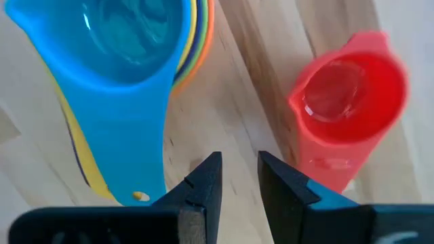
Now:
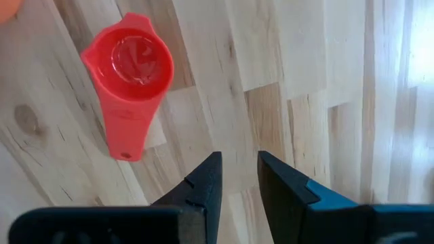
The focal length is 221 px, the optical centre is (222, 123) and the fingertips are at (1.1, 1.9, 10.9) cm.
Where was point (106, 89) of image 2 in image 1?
[309, 133]
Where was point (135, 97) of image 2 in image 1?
[339, 139]
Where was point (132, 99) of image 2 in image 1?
[336, 143]
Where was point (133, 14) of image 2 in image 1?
[366, 34]
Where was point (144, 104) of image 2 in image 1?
[356, 147]
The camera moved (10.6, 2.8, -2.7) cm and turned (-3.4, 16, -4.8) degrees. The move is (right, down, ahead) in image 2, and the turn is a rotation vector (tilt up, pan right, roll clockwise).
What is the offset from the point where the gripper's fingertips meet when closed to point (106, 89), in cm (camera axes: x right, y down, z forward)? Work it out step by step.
In image 1: (309, 133)
Lens distortion: small
Without the rotation = (309, 133) rotated by (3.4, -16, 4.8) degrees = (243, 124)
Disparity in x = 243 - 106 = 137 px
Pixels from centre = 243 - 222 = 21 px
Depth = (focal length * move right - pixels from centre * move ahead) / disparity = (221 * 10.6 - 21 * (-2.7)) / 137 = (2342.6 - (-56.7)) / 137 = 2399.3 / 137 = 17.5 cm
Right of the camera = (x - centre x) * depth / focal length = (106 - 222) * 17.5 / 221 = -9.2 cm
Down from the camera = (y - centre y) * depth / focal length = (89 - 123) * 17.5 / 221 = -2.7 cm
From the fingertips = (right, down, depth) - fingertips = (-9.2, -2.7, 17.5) - (1.1, 1.9, 10.9) = (-10.3, -4.6, 6.6) cm
Between the fingers? no
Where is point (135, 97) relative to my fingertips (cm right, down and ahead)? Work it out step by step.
In image 1: (339, 139)
Lens distortion: small
Without the rotation = (339, 139) rotated by (3.4, -16, 4.8) degrees = (267, 131)
Disparity in x = 267 - 135 = 132 px
Pixels from centre = 267 - 222 = 45 px
Depth = (focal length * move right - pixels from centre * move ahead) / disparity = (221 * 10.6 - 45 * (-2.7)) / 132 = (2342.6 - (-121.5)) / 132 = 2464.1 / 132 = 18.7 cm
Right of the camera = (x - centre x) * depth / focal length = (135 - 222) * 18.7 / 221 = -7.4 cm
Down from the camera = (y - centre y) * depth / focal length = (97 - 123) * 18.7 / 221 = -2.2 cm
From the fingertips = (right, down, depth) - fingertips = (-7.4, -2.2, 18.7) - (1.1, 1.9, 10.9) = (-8.5, -4.1, 7.8) cm
Between the fingers? no
